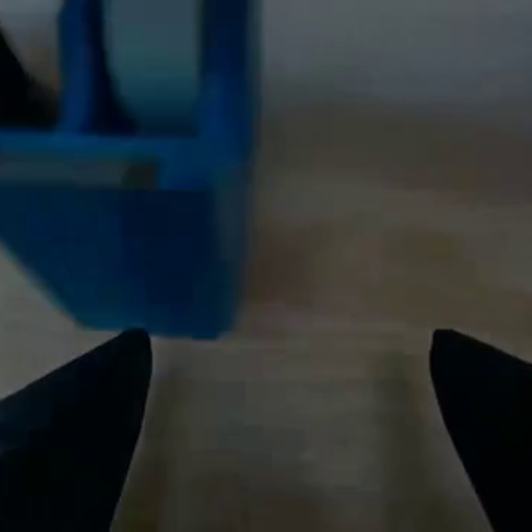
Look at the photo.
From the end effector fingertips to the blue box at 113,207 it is 51 mm.
